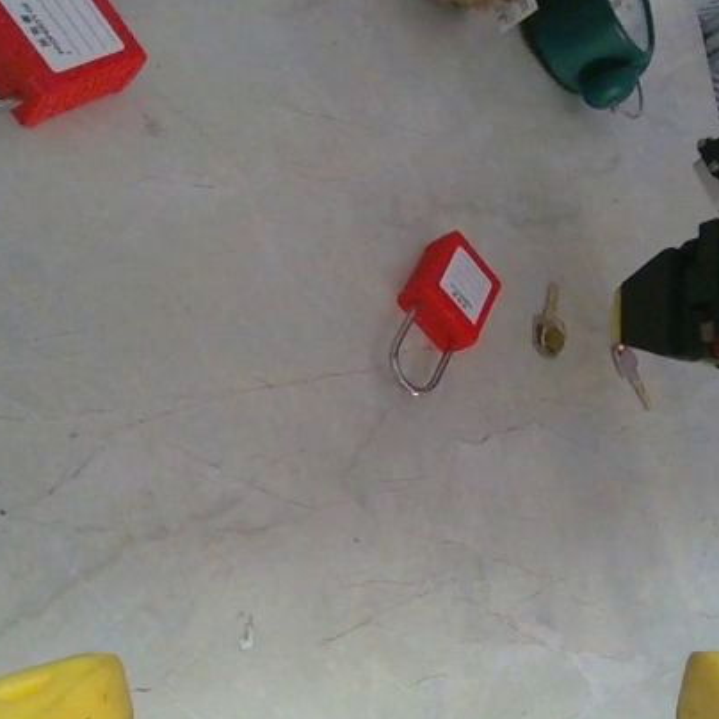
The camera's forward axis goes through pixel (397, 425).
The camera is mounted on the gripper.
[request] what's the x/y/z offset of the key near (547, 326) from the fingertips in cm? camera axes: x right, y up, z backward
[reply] (8.6, 9.3, -31.2)
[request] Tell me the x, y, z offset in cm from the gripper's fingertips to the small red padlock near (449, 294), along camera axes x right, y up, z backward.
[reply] (2.3, 9.5, -22.8)
